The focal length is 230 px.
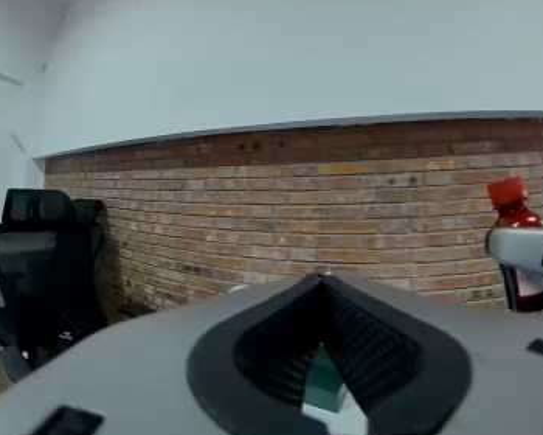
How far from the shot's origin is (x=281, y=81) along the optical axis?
2.600ft

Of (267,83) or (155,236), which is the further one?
(155,236)

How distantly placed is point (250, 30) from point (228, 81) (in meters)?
0.258

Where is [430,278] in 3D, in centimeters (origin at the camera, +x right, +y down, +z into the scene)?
(59.8, 26.8, 79.5)

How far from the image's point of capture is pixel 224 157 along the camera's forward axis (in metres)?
1.083

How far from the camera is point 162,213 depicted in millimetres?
1273

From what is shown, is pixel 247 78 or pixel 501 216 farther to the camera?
pixel 247 78

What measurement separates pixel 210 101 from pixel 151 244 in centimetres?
86.6

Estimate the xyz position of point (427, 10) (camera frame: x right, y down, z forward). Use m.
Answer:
(0.569, -0.763, 0.528)

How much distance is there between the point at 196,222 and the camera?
1181 mm

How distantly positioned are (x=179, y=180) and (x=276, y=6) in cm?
96.7

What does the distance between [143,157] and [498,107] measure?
172.9 cm

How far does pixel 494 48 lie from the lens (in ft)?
1.504

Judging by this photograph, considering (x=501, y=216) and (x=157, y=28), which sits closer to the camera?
(x=501, y=216)

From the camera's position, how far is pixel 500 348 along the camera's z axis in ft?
0.142

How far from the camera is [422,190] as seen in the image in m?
0.768

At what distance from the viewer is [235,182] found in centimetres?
107.2

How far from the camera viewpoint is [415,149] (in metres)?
0.758

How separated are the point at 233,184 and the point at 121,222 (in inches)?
34.49

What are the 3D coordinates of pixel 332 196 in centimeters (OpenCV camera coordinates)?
(24.1, -7.8, 90.6)

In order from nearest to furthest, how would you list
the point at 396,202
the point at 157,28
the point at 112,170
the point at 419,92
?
the point at 419,92
the point at 396,202
the point at 157,28
the point at 112,170

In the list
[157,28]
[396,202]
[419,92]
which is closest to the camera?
[419,92]

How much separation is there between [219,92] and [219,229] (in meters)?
0.615
